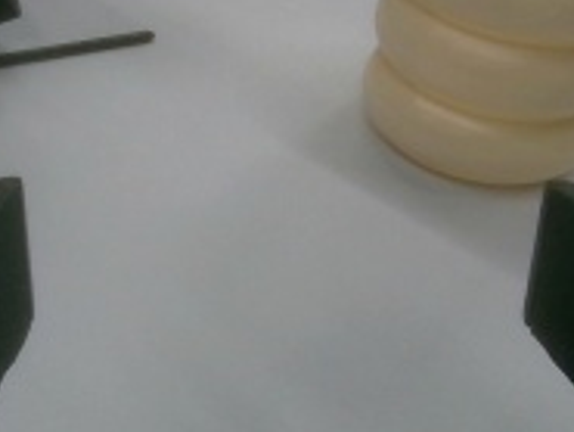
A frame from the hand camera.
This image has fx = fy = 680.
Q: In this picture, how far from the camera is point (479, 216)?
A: 275 mm
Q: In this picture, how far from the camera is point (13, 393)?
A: 196 mm
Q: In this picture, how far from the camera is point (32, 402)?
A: 195 mm
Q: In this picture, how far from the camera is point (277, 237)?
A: 255 mm
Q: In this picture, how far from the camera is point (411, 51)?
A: 264 mm
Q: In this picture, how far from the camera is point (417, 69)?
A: 264 mm
